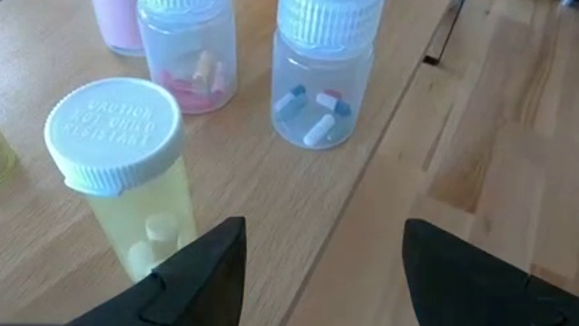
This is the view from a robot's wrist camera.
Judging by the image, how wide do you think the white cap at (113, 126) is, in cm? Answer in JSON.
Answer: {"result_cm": 2.6}
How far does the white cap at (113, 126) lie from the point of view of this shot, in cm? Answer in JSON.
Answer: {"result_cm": 8.9}
